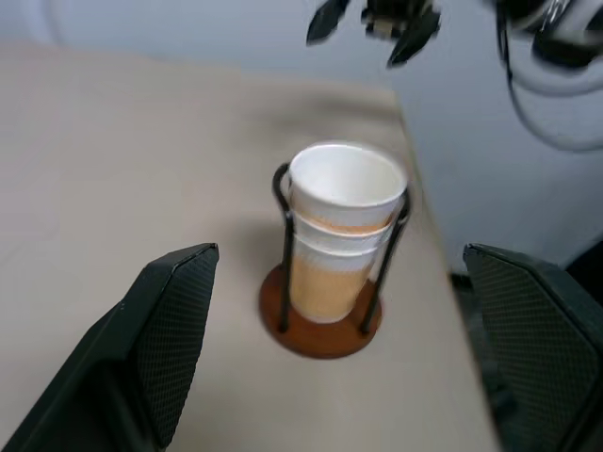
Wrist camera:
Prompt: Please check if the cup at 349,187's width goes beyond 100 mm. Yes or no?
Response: no

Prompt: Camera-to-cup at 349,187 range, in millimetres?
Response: 262 mm

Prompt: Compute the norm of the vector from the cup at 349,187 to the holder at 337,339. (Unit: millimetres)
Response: 118 mm

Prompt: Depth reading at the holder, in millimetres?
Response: 287 mm

